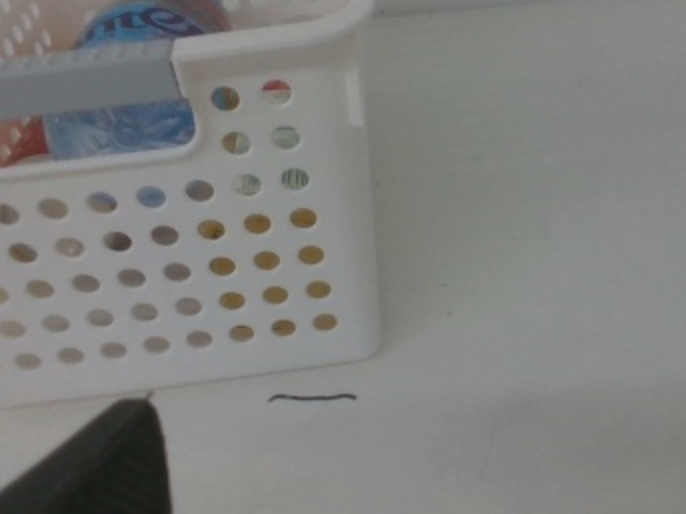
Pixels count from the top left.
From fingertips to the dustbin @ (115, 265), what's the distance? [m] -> 0.210 m
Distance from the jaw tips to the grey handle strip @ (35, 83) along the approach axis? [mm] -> 141 mm
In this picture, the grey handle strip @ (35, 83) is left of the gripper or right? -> left
